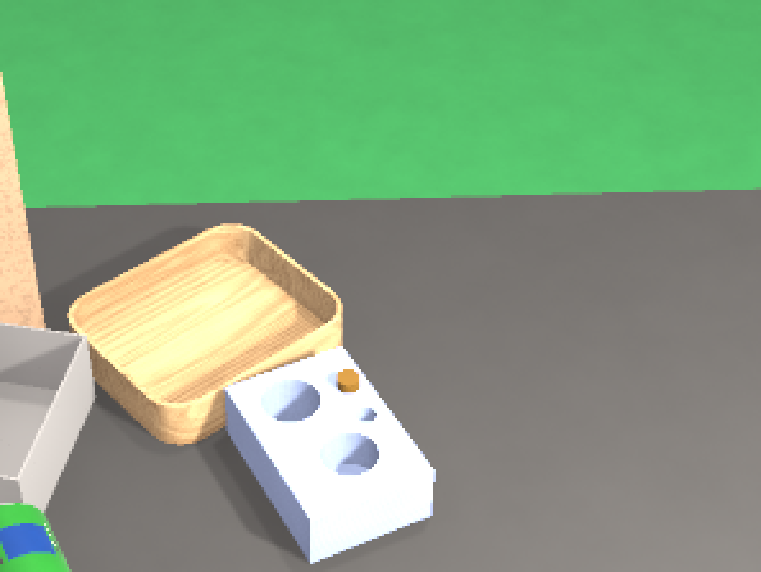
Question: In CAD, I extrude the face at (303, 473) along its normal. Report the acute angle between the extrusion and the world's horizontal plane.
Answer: 90 deg.

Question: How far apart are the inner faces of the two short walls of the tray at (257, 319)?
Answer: 6 inches.

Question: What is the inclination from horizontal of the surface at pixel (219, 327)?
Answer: 0 deg.

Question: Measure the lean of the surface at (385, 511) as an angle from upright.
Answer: 0 deg.

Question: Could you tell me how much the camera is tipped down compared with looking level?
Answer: 42 deg.

